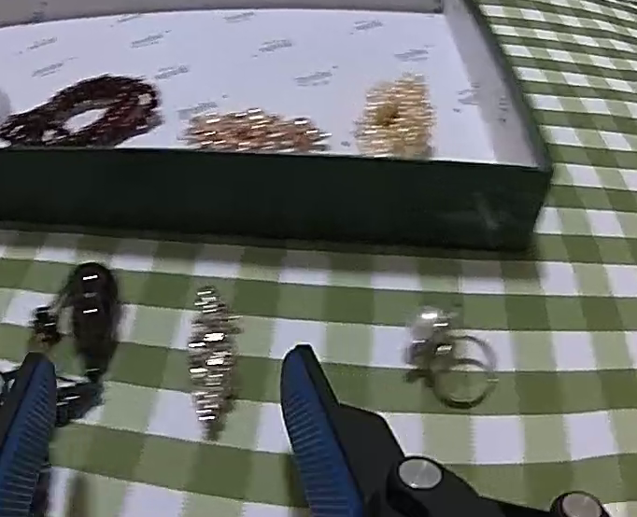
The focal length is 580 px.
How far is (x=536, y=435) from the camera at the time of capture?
14.4cm

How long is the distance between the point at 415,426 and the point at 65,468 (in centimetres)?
9.2

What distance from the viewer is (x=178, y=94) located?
25.8 centimetres

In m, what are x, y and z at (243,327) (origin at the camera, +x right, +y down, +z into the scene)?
(-0.022, 0.020, 0.168)

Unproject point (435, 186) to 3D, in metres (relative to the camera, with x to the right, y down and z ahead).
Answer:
(0.036, -0.021, 0.171)

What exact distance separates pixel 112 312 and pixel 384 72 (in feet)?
0.602

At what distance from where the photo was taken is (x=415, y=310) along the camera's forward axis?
17.4 centimetres

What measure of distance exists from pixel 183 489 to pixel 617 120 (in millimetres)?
255

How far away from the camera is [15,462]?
0.260 feet

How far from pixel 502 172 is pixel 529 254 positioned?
0.131ft

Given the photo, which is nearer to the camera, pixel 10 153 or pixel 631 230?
pixel 10 153

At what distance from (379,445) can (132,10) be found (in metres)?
0.334

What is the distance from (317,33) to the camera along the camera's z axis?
1.002 ft

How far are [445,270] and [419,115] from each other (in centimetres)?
6.6

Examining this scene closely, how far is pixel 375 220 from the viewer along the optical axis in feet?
0.603

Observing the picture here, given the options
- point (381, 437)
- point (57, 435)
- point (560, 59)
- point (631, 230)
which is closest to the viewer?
point (381, 437)

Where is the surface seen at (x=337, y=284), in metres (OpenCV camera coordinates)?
(0.006, 0.008, 0.181)

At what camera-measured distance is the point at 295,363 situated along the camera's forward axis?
0.119 meters

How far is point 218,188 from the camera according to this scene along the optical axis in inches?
6.96

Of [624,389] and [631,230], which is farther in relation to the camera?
[631,230]

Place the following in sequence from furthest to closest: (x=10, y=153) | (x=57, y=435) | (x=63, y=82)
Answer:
(x=63, y=82) → (x=10, y=153) → (x=57, y=435)

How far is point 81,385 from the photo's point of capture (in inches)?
5.77

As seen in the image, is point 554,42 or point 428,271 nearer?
point 428,271
